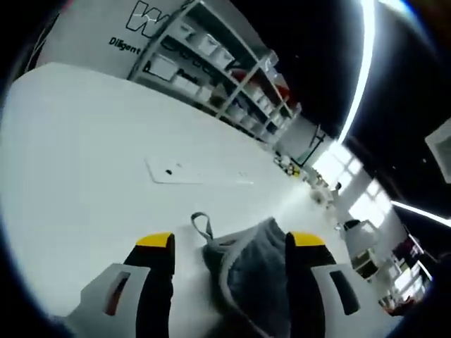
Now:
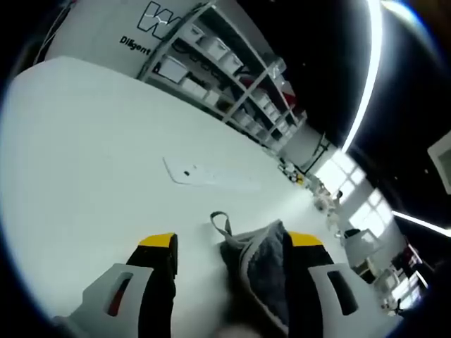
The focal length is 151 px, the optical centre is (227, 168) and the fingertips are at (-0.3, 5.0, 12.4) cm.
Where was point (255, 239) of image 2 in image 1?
[239, 241]
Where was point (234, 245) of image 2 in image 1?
[215, 249]
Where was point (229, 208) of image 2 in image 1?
[214, 207]
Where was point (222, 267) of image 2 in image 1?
[204, 272]
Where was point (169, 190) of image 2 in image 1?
[149, 191]
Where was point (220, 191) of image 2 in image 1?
[205, 190]
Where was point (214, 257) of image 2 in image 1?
[196, 261]
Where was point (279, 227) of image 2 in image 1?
[271, 225]
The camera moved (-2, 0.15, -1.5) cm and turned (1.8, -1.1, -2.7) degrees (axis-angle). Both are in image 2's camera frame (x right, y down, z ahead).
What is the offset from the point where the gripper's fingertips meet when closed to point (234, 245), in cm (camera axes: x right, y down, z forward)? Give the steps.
Match in image 1: (215, 249)
Lens distortion: too large to triangulate
Depth ≈ 14.7 cm
Right of the camera ≈ 0.7 cm
Down from the camera ≈ 8.2 cm
Offset = (right, down, depth) − fingertips = (0.7, 8.2, 14.7) − (-0.3, 5.0, 12.4) = (1.0, 3.2, 2.3) cm
Is that point where the fingertips would close? no
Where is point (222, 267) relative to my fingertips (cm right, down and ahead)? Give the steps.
Match in image 1: (204, 272)
Lens distortion: too large to triangulate
Depth ≈ 13.6 cm
Right of the camera ≈ -0.6 cm
Down from the camera ≈ 10.5 cm
Offset = (right, down, depth) − fingertips = (-0.6, 10.5, 13.6) − (-0.3, 5.0, 12.4) = (-0.3, 5.5, 1.2) cm
Is that point where the fingertips would close? no
